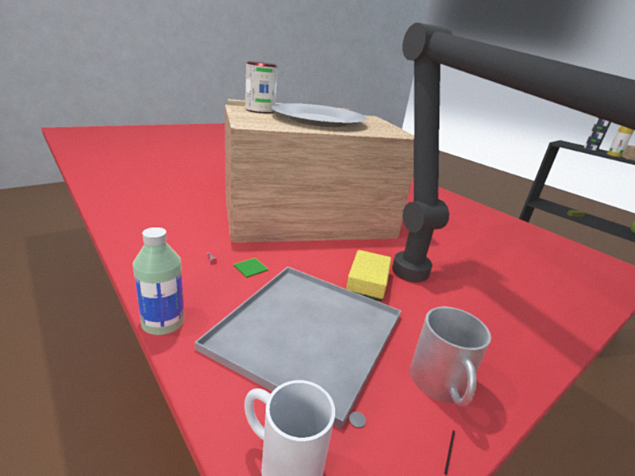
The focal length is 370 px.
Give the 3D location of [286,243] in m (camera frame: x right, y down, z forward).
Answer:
(-0.071, 0.014, 0.858)

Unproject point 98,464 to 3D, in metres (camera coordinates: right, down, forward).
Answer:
(-0.633, 0.654, 1.064)

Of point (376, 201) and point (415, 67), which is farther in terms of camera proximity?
point (376, 201)

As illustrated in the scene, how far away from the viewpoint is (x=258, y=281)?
0.71 meters

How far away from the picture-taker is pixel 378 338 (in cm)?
60.4

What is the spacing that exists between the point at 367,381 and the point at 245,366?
0.576ft

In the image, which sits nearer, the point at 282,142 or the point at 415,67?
the point at 415,67

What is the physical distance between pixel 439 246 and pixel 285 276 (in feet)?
1.41

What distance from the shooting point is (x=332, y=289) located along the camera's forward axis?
71.0cm

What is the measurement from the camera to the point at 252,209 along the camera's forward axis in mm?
809

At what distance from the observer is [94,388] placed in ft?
4.20

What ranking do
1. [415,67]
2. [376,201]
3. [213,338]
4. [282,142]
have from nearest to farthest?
[213,338]
[415,67]
[282,142]
[376,201]

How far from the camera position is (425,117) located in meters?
0.69

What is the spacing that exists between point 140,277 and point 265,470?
0.988 feet

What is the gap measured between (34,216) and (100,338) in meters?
1.33

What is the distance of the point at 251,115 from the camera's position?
86.2 cm

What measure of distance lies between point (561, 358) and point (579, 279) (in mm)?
341

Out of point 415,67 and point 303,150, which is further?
point 303,150

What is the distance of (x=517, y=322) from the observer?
2.266 feet

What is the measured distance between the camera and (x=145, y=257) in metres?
0.51

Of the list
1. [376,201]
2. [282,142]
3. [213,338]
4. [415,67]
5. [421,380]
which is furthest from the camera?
[376,201]

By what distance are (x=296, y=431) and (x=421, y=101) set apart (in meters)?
0.59

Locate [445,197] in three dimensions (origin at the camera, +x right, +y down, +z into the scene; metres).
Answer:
(0.447, -0.142, 1.285)
